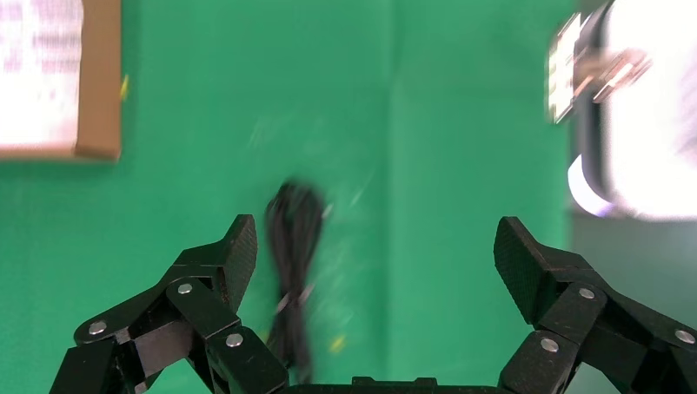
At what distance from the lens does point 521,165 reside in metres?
0.335

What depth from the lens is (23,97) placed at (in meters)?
0.337

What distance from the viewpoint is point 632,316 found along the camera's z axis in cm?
9.5

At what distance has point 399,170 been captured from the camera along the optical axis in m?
0.336

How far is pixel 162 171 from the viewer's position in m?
0.345

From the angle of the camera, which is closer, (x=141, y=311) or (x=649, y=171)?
(x=141, y=311)

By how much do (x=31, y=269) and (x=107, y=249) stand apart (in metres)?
0.072

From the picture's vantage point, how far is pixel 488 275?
0.330 metres

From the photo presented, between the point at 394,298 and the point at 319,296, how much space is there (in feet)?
0.219

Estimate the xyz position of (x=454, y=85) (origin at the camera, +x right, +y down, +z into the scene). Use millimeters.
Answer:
(96, -101, 340)

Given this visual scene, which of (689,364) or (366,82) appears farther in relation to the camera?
(366,82)

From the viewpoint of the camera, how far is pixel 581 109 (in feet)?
1.104

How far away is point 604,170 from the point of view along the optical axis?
1.100 feet

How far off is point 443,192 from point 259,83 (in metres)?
0.193

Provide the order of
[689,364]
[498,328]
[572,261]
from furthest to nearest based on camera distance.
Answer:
[498,328] > [572,261] > [689,364]

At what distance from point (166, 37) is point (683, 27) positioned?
1.543 feet

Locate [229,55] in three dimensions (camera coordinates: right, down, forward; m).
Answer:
(-0.108, -0.130, 0.348)
